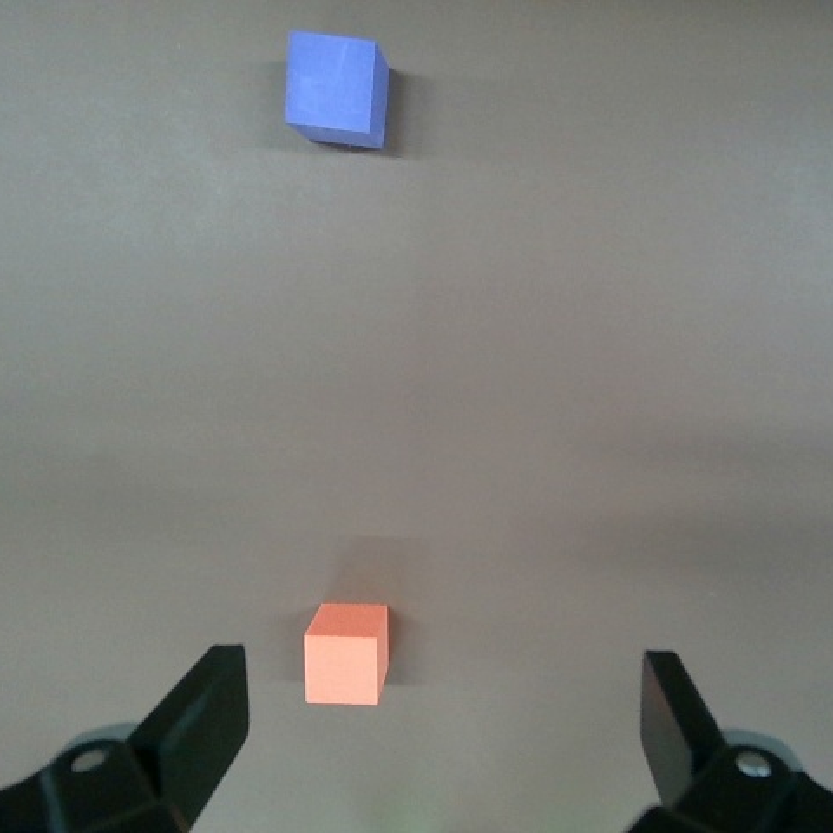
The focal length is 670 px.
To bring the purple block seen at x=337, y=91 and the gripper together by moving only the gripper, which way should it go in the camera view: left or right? left
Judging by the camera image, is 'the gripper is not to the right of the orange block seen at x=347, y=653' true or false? false
